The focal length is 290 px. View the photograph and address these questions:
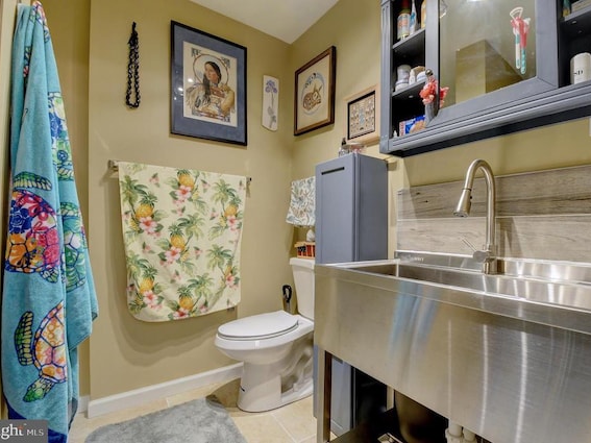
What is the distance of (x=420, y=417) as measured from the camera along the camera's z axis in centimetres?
108

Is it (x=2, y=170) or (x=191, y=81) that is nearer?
(x=2, y=170)

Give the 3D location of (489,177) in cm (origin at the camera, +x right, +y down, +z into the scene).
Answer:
(67, -15, 96)

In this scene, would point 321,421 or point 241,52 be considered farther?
point 241,52

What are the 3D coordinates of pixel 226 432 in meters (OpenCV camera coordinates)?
(-0.34, 1.05, 1.45)

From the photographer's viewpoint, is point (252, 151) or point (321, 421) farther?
point (252, 151)

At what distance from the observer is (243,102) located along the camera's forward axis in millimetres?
2112

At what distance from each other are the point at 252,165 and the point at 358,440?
5.71 feet

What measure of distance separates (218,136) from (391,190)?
124 centimetres

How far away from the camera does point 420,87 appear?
118cm

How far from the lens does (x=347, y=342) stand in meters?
0.97

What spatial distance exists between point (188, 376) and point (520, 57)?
230cm

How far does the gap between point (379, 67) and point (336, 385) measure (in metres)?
1.64

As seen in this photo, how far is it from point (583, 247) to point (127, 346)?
2173mm

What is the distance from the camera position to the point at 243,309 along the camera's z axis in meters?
2.11

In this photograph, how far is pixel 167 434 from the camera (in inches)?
57.1

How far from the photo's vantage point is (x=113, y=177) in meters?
1.72

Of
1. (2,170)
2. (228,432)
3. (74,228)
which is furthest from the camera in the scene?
(228,432)

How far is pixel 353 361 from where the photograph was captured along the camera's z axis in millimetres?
943

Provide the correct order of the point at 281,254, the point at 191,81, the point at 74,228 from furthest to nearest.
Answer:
1. the point at 281,254
2. the point at 191,81
3. the point at 74,228

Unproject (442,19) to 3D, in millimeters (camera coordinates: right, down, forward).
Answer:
(575, -789, 1096)

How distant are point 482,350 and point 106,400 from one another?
1.91m

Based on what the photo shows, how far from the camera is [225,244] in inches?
77.7
